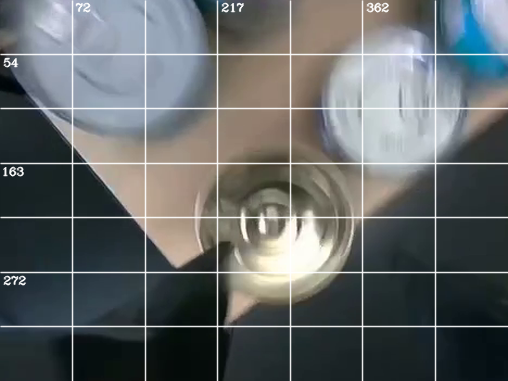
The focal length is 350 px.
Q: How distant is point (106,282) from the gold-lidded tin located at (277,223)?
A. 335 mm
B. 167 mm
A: B
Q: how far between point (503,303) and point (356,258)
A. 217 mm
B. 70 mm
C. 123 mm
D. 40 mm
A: A
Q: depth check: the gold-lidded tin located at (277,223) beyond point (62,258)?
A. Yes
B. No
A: B
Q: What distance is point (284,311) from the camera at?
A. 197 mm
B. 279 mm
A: B
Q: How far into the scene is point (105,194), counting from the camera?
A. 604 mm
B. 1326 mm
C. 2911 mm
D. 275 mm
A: D
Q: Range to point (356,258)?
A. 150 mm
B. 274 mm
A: B
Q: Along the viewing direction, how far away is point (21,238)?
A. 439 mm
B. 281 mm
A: B
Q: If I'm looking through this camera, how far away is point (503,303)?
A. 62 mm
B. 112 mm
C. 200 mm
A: A
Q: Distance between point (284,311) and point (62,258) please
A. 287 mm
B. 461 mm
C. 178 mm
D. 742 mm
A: C
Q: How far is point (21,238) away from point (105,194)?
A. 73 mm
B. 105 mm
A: A
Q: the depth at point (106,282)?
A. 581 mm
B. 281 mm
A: B
